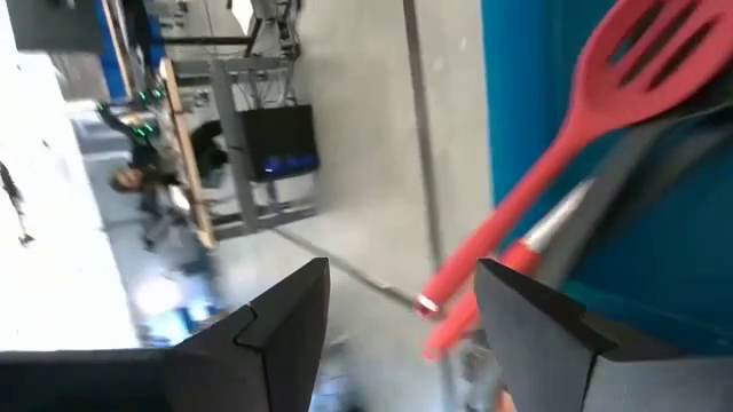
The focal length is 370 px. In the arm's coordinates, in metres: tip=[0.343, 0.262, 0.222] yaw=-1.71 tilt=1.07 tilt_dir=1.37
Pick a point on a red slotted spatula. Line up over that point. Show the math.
Red slotted spatula: at (620, 103)
Going straight down, the gripper lands at: (718, 190)
Error right in the picture ~ -0.033 m
Error up in the picture ~ 0.047 m
Picture right, in the arm's axes = (cos(yaw), sin(yaw)) = (cos(-1.71), sin(-1.71)) = (-0.139, -0.990)
Picture up, in the arm's axes = (-sin(yaw), cos(yaw)) = (0.990, -0.139)
Move = error right * picture right + error up * picture up = -0.033 * (-0.139, -0.990) + 0.047 * (0.990, -0.139) = (0.051, 0.026) m
Target = tip + move = (0.343, 0.262) + (0.051, 0.026) = (0.394, 0.288) m
Length of the move = sqrt(0.051**2 + 0.026**2) = 0.057 m
Lined up to begin with (within 0.02 m)? 0.057 >= 0.02, so no
